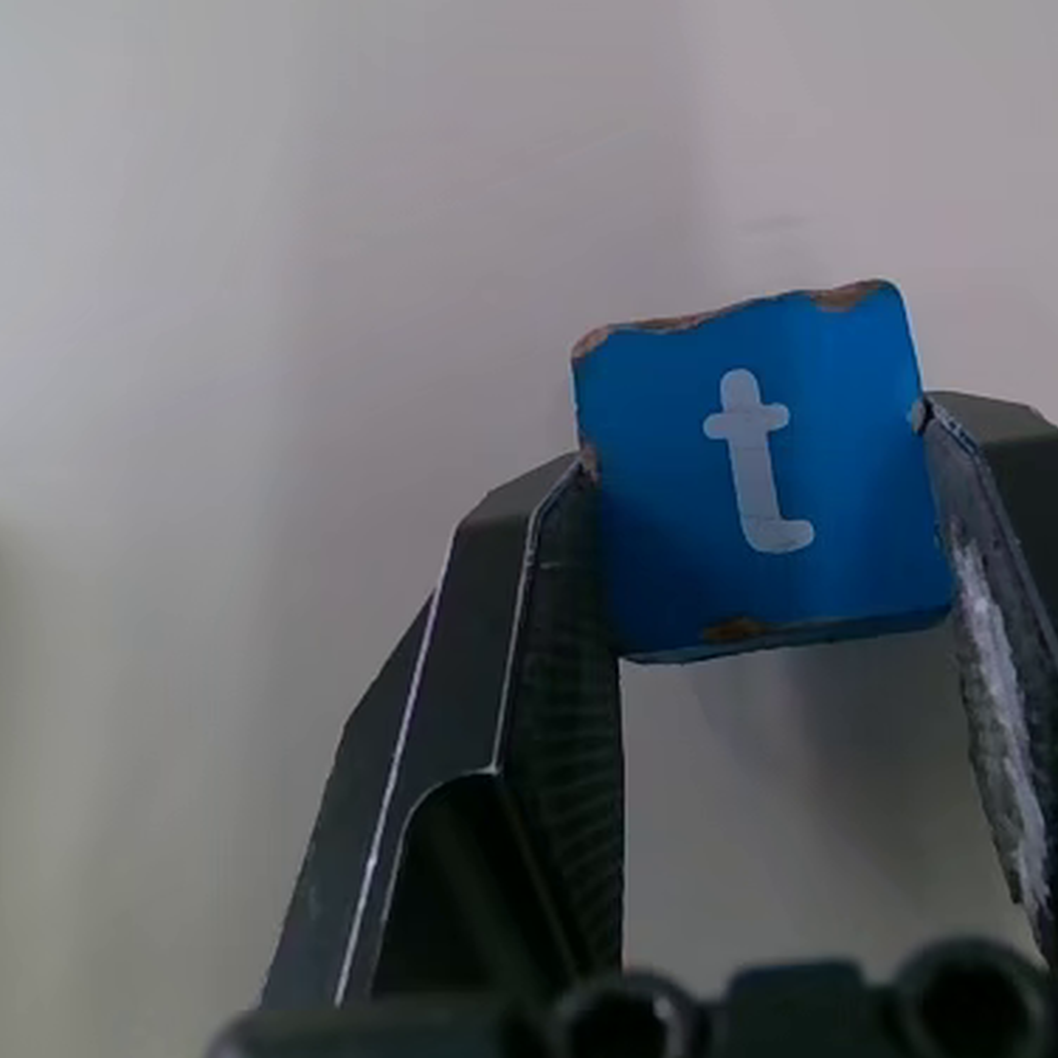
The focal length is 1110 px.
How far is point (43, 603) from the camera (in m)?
0.118
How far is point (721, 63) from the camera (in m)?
0.143
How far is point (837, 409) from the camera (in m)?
0.101
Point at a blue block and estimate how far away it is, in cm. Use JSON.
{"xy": [749, 440], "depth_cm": 10.1}
